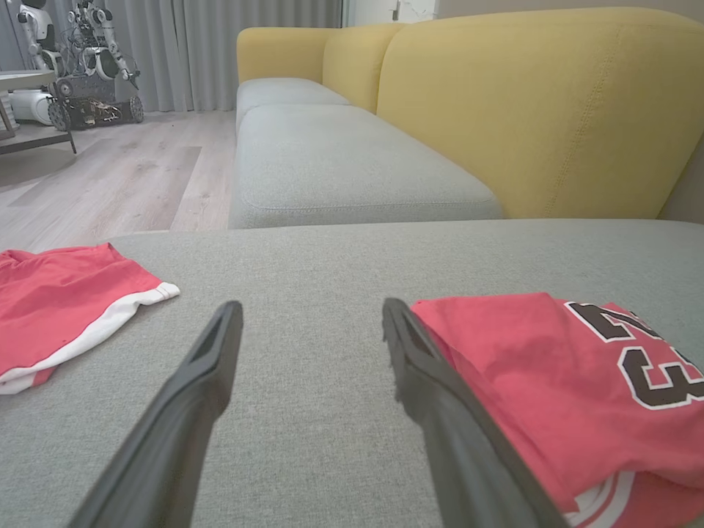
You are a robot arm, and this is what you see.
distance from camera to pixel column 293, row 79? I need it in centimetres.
approximately 253.5 centimetres
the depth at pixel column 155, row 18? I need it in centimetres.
approximately 297.2 centimetres
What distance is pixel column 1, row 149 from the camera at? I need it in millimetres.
approximately 1676 millimetres
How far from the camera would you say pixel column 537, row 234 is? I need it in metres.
approximately 0.530 metres
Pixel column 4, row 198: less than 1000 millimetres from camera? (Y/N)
N
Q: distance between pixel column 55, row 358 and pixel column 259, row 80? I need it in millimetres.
approximately 2745 millimetres
